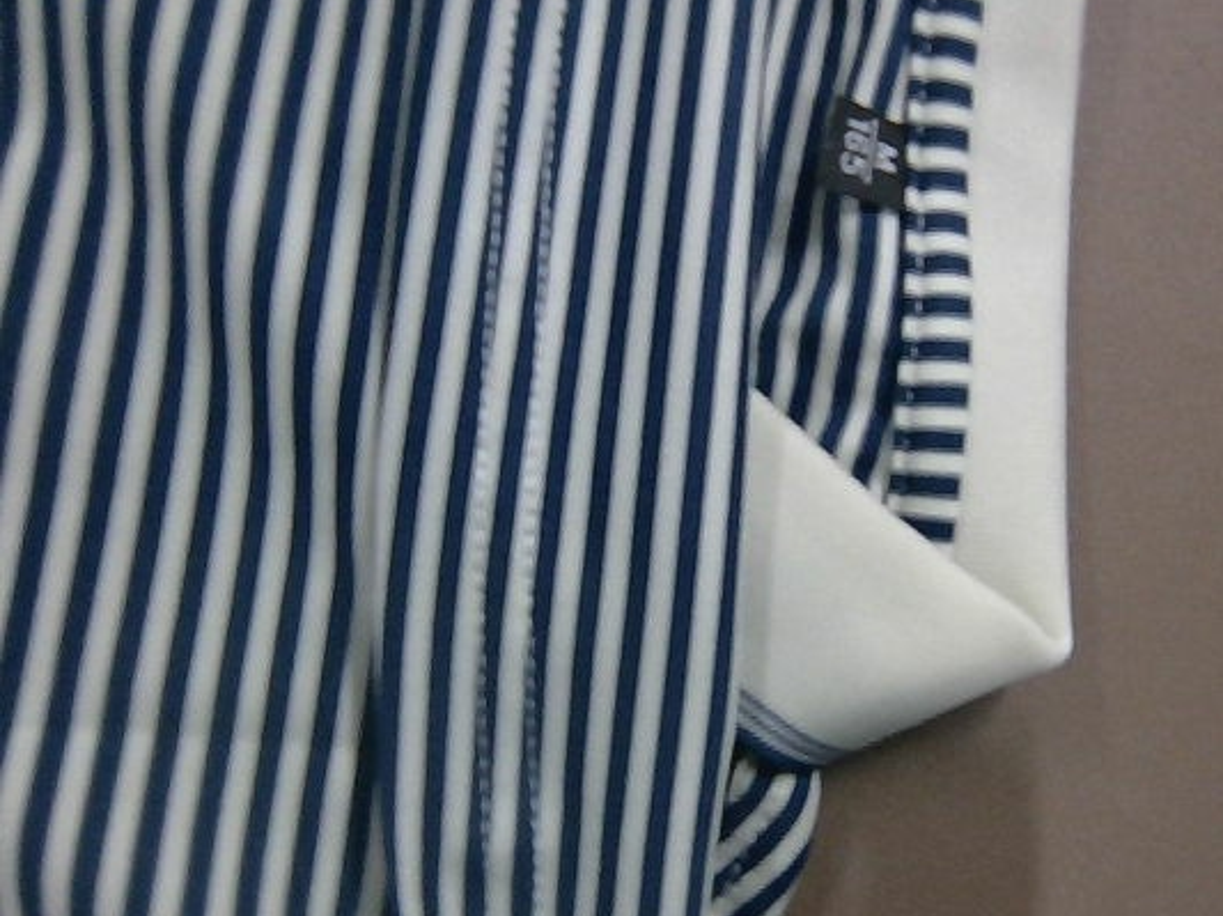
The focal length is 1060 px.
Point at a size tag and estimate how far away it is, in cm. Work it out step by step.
Location: (861, 143)
Edges: (859, 200), (872, 112)
Apparent span = sqrt((872 - 859)^2 + (200 - 112)^2) = 89 px
Actual span: about 1.4 cm
Depth = focal length * actual span / apparent span = 1060 * 1.4 / 89 = 16.7 cm
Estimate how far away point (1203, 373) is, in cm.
17.9
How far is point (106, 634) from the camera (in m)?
0.14
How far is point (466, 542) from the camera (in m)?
0.14
